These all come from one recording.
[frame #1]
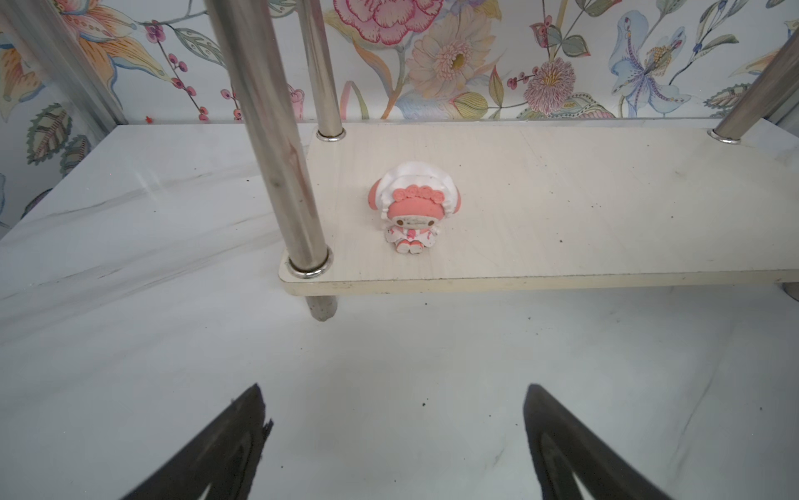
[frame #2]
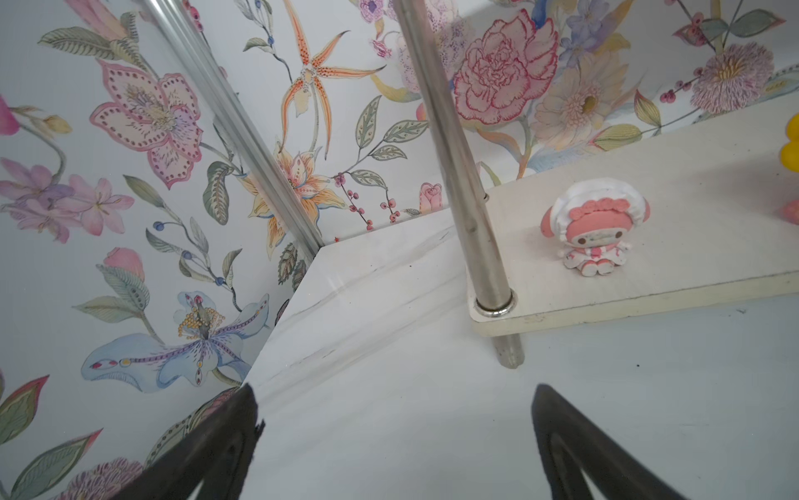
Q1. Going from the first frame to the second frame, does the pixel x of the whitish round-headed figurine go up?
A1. Yes.

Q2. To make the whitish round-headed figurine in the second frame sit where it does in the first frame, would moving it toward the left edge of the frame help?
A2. Yes.

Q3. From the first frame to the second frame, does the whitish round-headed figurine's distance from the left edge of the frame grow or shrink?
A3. Grow.

